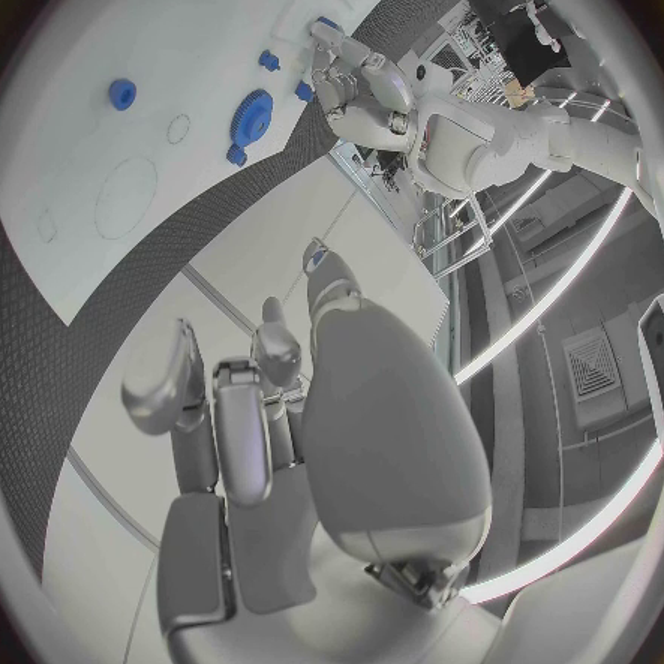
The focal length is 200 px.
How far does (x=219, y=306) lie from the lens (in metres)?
0.842

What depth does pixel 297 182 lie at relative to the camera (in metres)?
1.090

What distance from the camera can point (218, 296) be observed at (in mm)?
842

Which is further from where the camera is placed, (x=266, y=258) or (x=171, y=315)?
(x=266, y=258)

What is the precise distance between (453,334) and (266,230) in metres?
2.577

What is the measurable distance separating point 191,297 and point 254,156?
2.335ft

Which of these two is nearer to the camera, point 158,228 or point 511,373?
point 158,228

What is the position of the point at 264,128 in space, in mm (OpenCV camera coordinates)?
(-87, -213, 206)

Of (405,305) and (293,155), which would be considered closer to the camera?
(293,155)

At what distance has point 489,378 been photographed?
2.135m

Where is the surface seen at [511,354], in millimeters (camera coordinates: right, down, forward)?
(2271, 204, 1962)

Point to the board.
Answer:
[158,44]

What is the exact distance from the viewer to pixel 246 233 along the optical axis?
0.961 meters

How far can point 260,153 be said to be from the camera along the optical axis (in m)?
0.291

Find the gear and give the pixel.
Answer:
(254, 116)

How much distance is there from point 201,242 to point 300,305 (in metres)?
0.788

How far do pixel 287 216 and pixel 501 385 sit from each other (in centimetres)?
269.4

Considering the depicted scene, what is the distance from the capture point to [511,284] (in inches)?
93.02

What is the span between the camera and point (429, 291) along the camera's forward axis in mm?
1409
